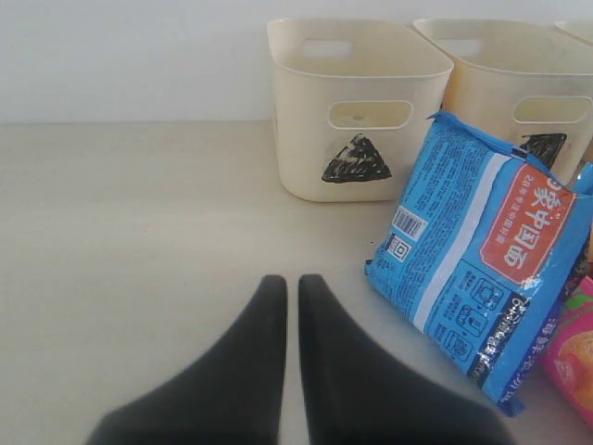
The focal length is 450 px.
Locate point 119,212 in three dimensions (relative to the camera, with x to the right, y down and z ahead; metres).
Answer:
(-0.182, 0.011, 0.475)

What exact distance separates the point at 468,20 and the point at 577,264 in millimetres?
493

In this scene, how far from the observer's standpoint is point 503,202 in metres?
0.277

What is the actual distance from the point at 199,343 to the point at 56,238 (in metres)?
0.198

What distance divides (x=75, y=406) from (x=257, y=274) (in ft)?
0.541

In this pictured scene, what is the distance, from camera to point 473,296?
0.289 meters

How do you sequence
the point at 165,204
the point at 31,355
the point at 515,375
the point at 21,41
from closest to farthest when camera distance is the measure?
the point at 515,375, the point at 31,355, the point at 165,204, the point at 21,41

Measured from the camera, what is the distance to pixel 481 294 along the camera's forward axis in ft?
0.933

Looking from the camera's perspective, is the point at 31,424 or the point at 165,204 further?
the point at 165,204

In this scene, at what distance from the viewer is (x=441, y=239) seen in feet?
1.027

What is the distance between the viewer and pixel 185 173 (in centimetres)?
54.8

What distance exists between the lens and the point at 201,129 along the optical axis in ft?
2.153

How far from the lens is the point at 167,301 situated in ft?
1.220

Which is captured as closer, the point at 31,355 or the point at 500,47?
the point at 31,355

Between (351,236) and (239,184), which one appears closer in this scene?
(351,236)

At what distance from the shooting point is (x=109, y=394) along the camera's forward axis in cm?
30.2

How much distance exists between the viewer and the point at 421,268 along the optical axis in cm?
32.5

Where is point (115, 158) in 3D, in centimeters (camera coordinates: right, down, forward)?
(-22.4, -5.3, 57.4)

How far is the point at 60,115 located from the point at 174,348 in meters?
0.461

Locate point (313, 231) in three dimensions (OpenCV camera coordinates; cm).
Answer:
(1.9, 3.0, 45.7)

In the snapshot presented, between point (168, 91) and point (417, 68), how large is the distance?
34.2cm

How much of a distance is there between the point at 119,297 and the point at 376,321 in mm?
208

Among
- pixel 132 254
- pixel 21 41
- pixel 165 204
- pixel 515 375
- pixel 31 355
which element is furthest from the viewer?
pixel 21 41
